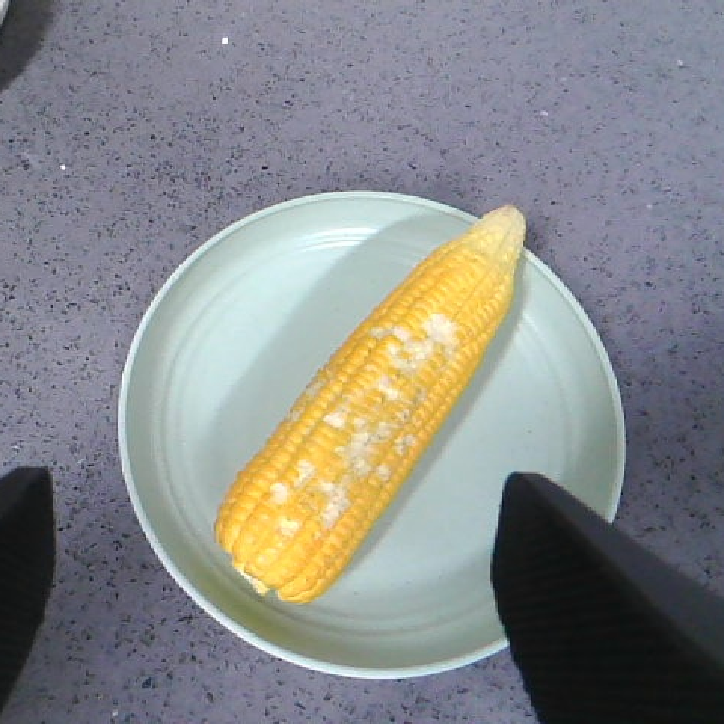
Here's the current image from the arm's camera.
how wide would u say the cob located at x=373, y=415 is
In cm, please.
4.5 centimeters
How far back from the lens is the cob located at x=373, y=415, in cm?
25.7 centimeters
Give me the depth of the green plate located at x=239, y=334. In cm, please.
31.7 centimeters
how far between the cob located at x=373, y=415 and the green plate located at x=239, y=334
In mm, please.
83 millimeters
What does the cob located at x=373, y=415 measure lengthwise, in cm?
17.7 centimeters
